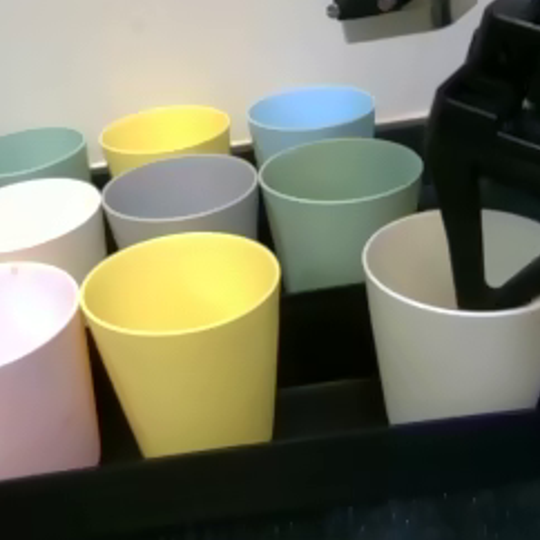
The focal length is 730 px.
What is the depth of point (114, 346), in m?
0.263
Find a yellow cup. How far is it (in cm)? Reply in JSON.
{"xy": [184, 291], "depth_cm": 31.5}
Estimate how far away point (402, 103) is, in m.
0.552
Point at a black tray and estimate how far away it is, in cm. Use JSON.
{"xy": [342, 458], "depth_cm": 28.0}
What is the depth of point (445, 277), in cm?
30.1
